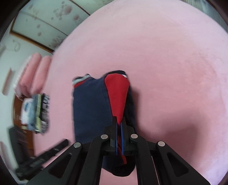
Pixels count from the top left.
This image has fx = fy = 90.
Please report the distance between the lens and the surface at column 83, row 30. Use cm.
47.5 centimeters
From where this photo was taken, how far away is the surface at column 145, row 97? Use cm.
16.6 centimeters
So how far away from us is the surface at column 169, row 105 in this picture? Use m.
0.138 meters
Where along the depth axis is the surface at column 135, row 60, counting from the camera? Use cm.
19.7 centimeters
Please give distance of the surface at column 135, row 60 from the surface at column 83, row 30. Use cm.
57.0 centimeters
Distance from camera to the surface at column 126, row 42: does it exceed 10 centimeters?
yes
